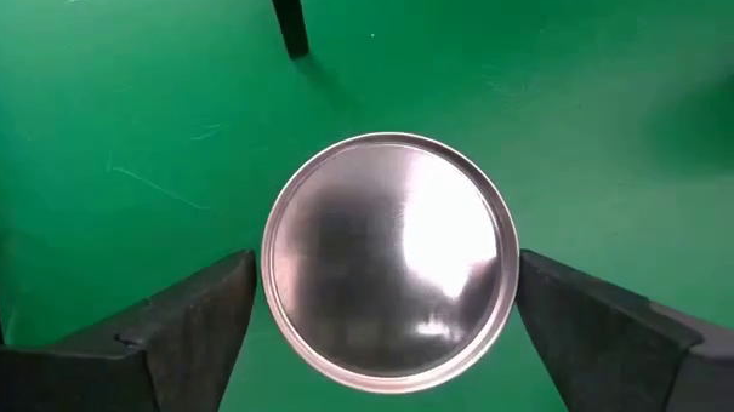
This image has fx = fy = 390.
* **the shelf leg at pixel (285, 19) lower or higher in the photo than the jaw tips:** higher
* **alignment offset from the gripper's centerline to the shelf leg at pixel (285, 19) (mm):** 43 left, then 72 up
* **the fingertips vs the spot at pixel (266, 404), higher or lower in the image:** higher
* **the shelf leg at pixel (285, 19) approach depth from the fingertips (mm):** 120
